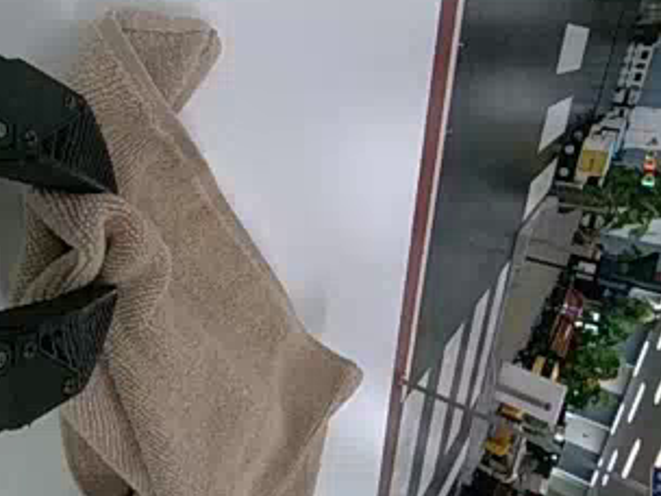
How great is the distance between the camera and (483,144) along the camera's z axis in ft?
12.726

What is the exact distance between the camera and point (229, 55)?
0.252 meters

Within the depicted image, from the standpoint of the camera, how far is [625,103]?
1126.4cm

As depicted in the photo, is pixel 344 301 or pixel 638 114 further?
pixel 638 114

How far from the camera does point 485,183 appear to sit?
4242mm

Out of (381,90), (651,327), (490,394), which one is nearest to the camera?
(381,90)

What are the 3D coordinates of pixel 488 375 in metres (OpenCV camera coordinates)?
(2.217, 1.813, 6.995)

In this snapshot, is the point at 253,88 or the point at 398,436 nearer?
the point at 253,88

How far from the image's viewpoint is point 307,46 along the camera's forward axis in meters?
0.307

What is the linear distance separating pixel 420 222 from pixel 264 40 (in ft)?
9.368

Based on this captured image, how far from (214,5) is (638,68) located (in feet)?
44.085

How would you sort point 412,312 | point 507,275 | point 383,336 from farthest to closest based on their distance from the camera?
point 507,275 → point 412,312 → point 383,336

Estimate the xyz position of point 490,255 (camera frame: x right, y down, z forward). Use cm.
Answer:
(166.9, 7.9, 519.4)

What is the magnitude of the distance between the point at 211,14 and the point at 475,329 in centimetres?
548.4

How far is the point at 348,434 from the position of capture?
1.856 feet

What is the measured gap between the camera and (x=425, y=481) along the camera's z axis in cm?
531.2

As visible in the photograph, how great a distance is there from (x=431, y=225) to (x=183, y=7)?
3.149 meters

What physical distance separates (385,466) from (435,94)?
9.296 ft

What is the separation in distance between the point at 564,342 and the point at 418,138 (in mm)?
10862

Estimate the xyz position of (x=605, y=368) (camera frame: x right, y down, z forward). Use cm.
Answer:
(540.2, 239.2, 994.2)

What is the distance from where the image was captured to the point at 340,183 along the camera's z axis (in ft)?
1.287

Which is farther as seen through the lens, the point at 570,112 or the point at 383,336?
the point at 570,112

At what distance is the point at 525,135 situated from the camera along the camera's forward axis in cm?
517.4
